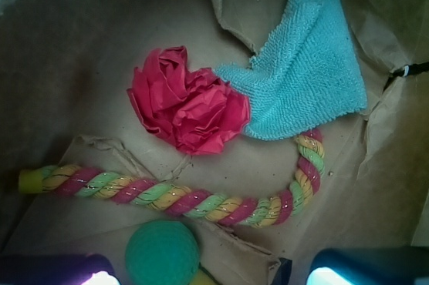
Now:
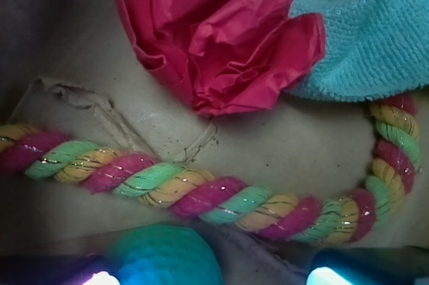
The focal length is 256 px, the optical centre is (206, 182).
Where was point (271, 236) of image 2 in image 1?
[226, 223]
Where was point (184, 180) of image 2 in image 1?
[173, 194]
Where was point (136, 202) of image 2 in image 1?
[143, 207]
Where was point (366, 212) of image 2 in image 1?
[286, 205]
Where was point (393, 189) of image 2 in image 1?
[305, 189]
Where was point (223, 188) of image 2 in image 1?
[196, 197]
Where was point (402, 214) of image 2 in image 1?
[318, 204]
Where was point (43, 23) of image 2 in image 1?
[72, 93]
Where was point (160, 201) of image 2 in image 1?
[160, 207]
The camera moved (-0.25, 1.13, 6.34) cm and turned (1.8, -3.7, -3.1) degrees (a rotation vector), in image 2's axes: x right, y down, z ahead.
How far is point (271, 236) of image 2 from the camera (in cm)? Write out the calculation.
In image 1: (226, 223)
Lens distortion: small
With the camera's turn undone = (226, 223) rotated by (-1.8, 3.7, 3.1) degrees = (240, 233)
Shift in x = 240 - 271 = -31 px
Pixels from centre = 240 - 206 = 34 px
Depth = (focal length * move right - pixels from centre * move ahead) / shift = (256 * (-0.25) - 34 * 6.34) / (-31) = (-64 - 215.56) / (-31) = -279.56 / (-31) = 9.0 cm
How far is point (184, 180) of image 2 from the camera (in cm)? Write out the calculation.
In image 1: (173, 194)
Lens distortion: small
With the camera's turn undone = (173, 194) rotated by (-1.8, 3.7, 3.1) degrees = (189, 201)
Shift in y = 201 - 180 = 21 px
Pixels from centre = 201 - 182 = 19 px
Depth = (focal length * move down - pixels from centre * move ahead) / shift = (256 * 1.13 - 19 * 6.34) / 21 = (289.28 - 120.46) / 21 = 168.82 / 21 = 8.0 cm
